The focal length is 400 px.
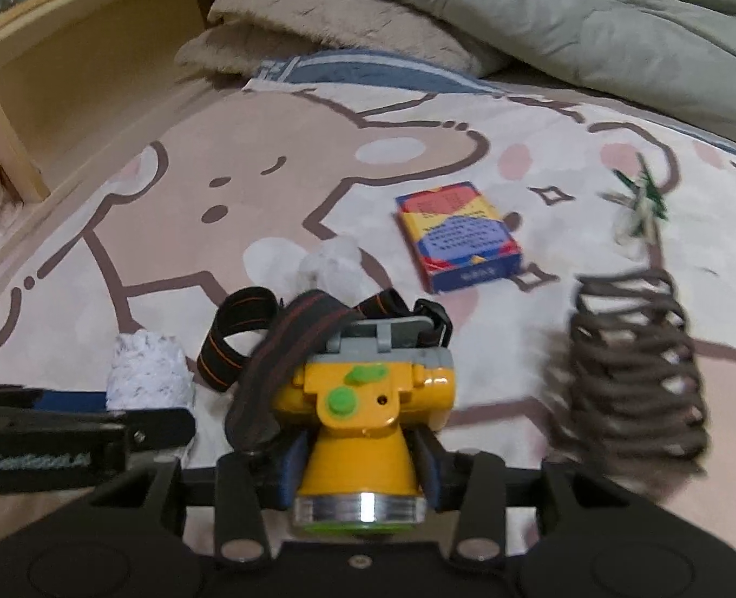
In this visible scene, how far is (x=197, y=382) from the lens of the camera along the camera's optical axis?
206mm

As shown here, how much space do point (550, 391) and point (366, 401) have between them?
0.101 metres

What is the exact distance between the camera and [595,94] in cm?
44.9

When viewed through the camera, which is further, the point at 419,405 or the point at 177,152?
the point at 177,152

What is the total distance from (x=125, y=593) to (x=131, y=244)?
0.311 m

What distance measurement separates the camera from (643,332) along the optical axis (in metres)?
0.139

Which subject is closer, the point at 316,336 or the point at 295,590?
the point at 295,590

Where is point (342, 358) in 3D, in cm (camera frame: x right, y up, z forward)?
(-0.8, -2.0, 13.1)

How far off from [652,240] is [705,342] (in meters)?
0.092

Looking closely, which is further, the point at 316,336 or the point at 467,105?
the point at 467,105

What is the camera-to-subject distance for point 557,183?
0.293 meters

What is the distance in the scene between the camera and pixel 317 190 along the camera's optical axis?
0.325 meters

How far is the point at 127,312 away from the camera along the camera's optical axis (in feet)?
0.793

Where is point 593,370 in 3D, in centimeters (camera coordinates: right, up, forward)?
(9.1, -2.7, 14.1)

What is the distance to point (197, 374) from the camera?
20.9 cm

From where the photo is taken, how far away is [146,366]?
177 millimetres

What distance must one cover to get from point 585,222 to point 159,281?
0.307 m

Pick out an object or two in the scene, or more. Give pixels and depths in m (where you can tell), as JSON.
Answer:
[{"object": "wooden shelf", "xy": [31, 95]}, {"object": "dark coiled cord", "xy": [630, 360]}, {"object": "pillow", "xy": [333, 30], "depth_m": 0.455}, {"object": "crumpled white tissue", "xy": [330, 263]}, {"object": "yellow headlamp", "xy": [366, 408], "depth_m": 0.117}, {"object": "grey duvet", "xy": [571, 19], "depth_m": 0.402}]
